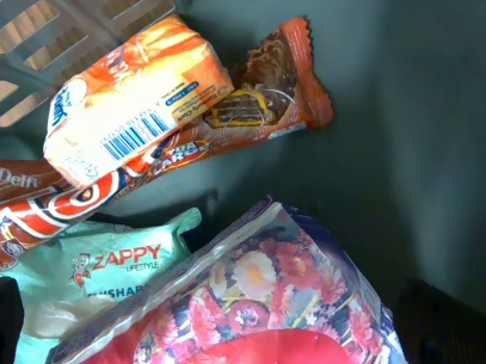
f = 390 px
Drawing a vertical line through the brown bar wrapper, how many of the mint-green pack near [104, 276] and the brown bar wrapper lie strictly to its left in the picture: one or none? Return JSON. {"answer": "none"}
Someone meant to say 'the right one' of the mint-green pack near [104, 276] and the brown bar wrapper, as the camera sees them, but said 'the left one' by mistake. Which did they intend, the brown bar wrapper or the mint-green pack near [104, 276]? Return JSON. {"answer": "the mint-green pack"}
Is the orange barcoded pack near [139, 98] lost if only the left half of the frame is kept? Return JSON. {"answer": "no"}
To move the printed barcode away from the middle of the image, do I slide it left or right? Return JSON. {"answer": "left"}
Which image direction, left or right, takes a centred tool away from the printed barcode? Return JSON. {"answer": "right"}
If y counts upward from the bottom of the image, does min(y of the brown bar wrapper, y of the printed barcode) equal the y of the brown bar wrapper? Return JSON. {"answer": "yes"}
